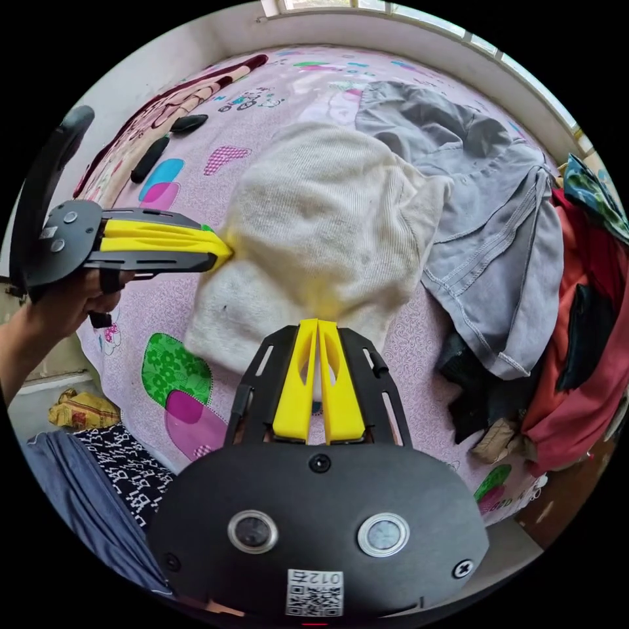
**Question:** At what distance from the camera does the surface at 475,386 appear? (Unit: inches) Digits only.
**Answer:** 7.8

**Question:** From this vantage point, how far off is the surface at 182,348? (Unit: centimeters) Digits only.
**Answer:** 26.1

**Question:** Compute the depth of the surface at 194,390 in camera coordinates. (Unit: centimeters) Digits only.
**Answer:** 25.6

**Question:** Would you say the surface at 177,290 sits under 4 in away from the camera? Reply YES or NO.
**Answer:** NO.

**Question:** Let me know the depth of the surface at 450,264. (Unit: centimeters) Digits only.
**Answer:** 23.8

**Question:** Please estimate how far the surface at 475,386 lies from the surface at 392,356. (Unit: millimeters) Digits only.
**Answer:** 141

